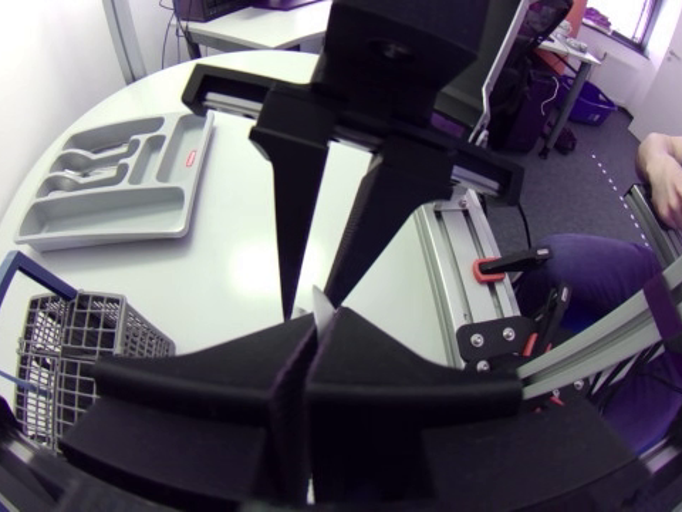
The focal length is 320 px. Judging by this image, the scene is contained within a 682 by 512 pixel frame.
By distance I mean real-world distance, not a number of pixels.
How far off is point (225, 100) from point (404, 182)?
8.4cm

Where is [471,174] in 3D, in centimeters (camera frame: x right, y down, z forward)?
(6.0, -3.7, 13.7)

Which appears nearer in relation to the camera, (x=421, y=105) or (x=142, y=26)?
(x=421, y=105)

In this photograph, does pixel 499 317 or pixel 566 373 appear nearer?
pixel 566 373

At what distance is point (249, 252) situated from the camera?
0.405m

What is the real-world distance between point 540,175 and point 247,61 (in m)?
1.670

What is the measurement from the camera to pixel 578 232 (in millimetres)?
1373

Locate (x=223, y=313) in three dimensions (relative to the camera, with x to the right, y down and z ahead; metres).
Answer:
(-0.138, 0.069, 0.360)

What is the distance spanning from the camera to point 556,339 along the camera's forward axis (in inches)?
11.25

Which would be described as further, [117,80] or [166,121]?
[117,80]

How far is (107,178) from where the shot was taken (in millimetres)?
444

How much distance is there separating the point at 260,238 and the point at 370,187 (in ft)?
1.050

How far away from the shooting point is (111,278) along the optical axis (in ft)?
1.224

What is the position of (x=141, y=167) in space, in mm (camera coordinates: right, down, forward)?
(-334, -142, 449)

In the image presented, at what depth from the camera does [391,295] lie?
1.250ft

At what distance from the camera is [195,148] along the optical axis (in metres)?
0.507

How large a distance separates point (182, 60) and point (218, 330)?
4.807 feet

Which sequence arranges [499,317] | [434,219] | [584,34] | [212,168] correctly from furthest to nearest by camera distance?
[584,34], [212,168], [434,219], [499,317]

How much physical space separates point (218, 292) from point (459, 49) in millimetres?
369

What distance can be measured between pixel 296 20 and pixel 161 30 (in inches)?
25.64

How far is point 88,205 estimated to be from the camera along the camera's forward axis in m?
0.407

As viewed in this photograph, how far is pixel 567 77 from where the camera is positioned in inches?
73.53

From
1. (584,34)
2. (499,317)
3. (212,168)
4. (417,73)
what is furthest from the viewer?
(584,34)
